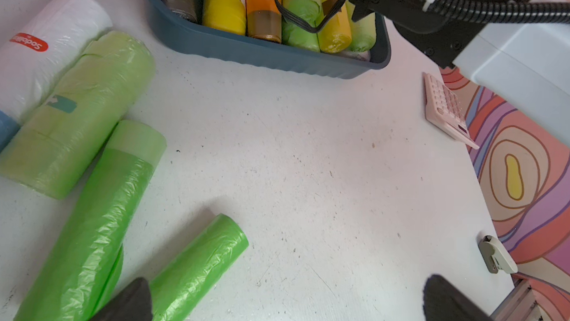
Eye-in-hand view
Along the tool axis, the green rolls at (195, 276) sits beyond the tool tip by 9 centimeters.
To line up with the green rolls at (195, 276), the gripper must shift left.
